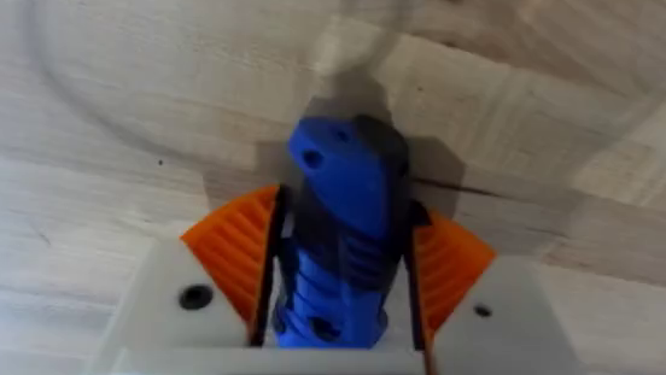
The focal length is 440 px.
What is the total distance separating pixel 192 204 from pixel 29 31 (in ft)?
0.29

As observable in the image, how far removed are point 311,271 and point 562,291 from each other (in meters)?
0.15

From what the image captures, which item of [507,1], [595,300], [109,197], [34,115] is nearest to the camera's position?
[507,1]

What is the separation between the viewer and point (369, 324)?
19.4cm

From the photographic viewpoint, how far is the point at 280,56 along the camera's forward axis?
0.16 metres

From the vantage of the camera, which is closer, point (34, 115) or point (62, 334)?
point (34, 115)

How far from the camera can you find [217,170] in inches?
7.43

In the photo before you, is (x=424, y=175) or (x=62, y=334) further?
(x=62, y=334)

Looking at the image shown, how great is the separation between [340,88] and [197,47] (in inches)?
2.12

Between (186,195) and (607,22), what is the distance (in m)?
0.18

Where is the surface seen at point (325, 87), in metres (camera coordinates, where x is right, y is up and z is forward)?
(-0.003, 0.038, 0.167)

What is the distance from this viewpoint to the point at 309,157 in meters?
0.17

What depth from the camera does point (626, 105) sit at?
0.17 metres

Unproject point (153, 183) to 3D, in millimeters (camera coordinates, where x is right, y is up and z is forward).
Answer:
(-78, 2, 192)

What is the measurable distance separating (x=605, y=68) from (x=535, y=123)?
3.1cm

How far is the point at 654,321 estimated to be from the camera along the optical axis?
10.05 inches

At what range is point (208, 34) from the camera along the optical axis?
15.4 cm

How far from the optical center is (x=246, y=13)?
15.1cm

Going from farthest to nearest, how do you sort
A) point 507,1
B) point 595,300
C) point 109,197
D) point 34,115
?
point 595,300 > point 109,197 > point 34,115 > point 507,1

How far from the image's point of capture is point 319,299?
0.18 m

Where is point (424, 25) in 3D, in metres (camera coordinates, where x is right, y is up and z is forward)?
(0.032, 0.056, 0.154)

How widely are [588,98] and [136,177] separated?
187 mm
